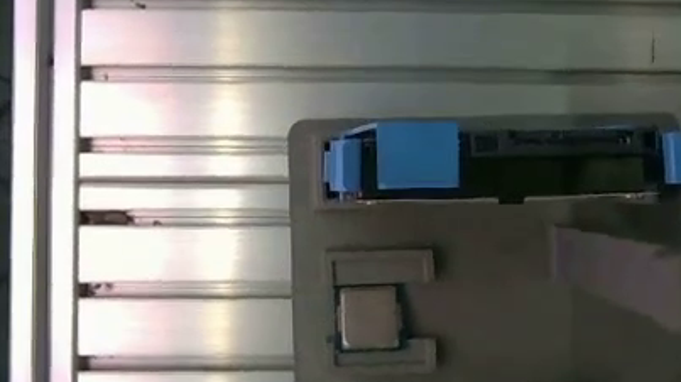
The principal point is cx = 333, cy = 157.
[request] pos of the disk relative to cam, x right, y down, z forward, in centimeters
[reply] (5.7, -0.2, 21.9)
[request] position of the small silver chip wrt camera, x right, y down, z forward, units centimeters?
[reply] (1.9, 8.5, 35.4)
